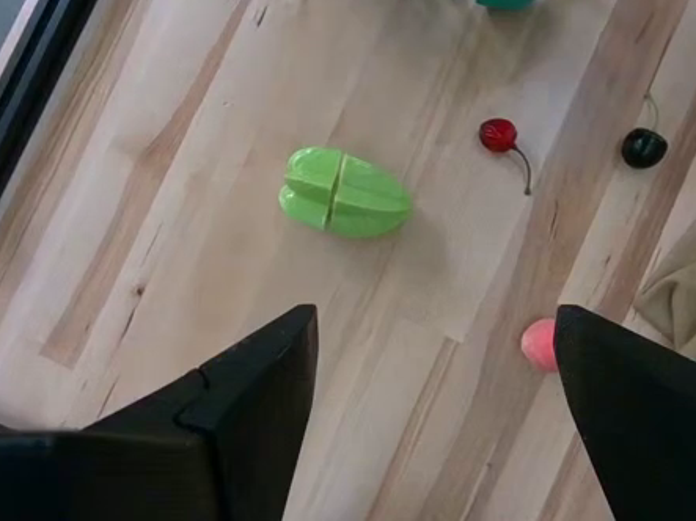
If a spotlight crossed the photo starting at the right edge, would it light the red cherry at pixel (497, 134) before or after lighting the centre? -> Before.
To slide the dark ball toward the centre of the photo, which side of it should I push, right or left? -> Right.
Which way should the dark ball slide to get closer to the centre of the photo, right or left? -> Left.
